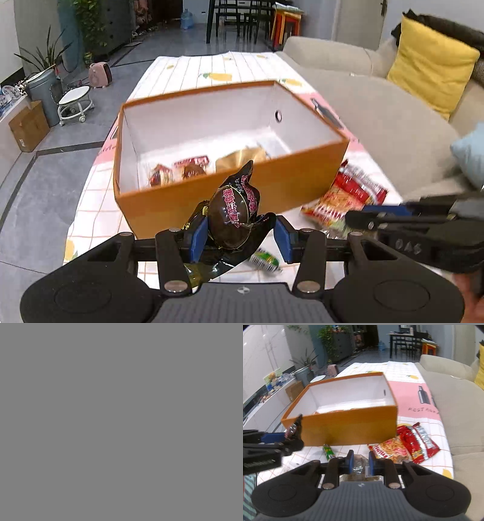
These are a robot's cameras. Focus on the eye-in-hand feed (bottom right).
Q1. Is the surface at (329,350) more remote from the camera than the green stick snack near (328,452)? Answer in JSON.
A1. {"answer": true}

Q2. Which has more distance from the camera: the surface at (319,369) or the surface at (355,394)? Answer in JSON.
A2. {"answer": "surface at (319,369)"}

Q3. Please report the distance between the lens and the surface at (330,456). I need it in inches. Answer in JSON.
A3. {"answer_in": 10}

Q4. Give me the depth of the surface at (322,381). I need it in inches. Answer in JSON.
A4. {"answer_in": 15}

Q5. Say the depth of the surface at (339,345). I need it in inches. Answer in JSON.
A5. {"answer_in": 98}

